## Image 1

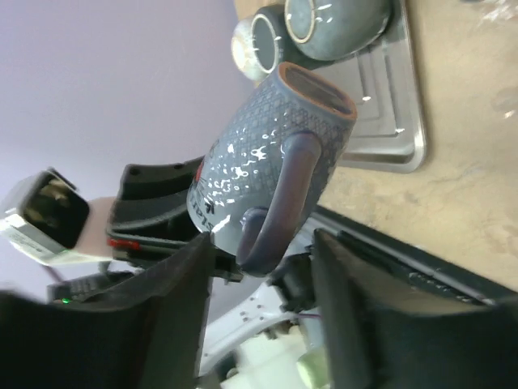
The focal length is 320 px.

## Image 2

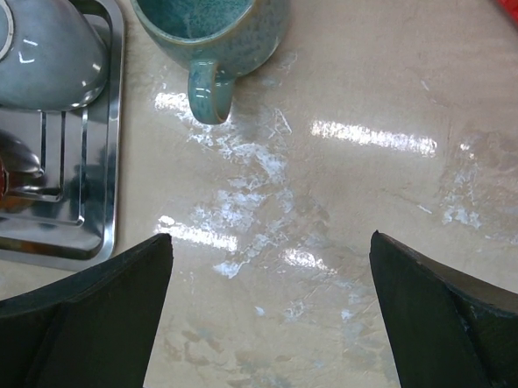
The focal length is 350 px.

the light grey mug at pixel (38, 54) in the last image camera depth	24.6 centimetres
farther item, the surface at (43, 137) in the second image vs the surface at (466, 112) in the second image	the surface at (43, 137) in the second image
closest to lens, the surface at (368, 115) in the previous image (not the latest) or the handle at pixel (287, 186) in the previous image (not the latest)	the handle at pixel (287, 186) in the previous image (not the latest)
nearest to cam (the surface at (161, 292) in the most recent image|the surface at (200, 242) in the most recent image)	the surface at (161, 292) in the most recent image
